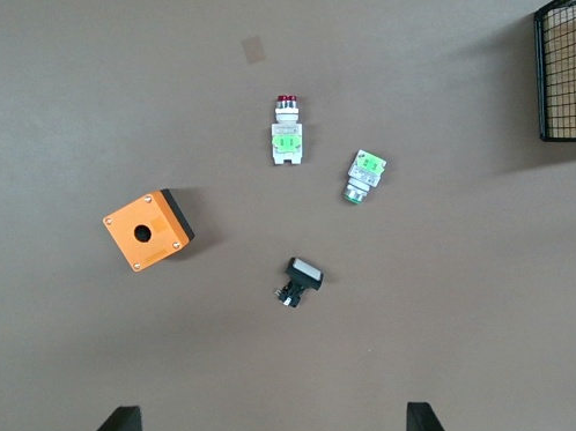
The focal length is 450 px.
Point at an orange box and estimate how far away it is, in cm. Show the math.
Position in the image: (148, 229)
Edge pixels: (118, 247), (181, 212)
Span in pixels = √((181 - 118)² + (247 - 212)²) = 72 px
Physical span ≈ 8.8 cm
Distance from the camera = focal length × physical span / span in pixels = 450 × 8.8 / 72 = 55.0 cm
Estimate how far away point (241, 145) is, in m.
0.580
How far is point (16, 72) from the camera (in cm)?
56.1
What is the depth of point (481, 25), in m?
0.543
